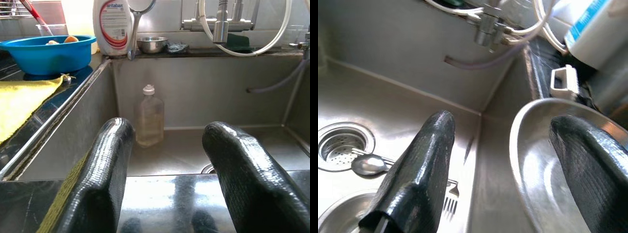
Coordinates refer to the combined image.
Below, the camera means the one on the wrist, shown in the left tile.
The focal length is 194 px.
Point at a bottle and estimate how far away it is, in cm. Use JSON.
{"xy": [148, 117], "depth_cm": 50.9}
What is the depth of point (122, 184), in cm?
8.4
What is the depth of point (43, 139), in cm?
17.9
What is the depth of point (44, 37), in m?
0.43
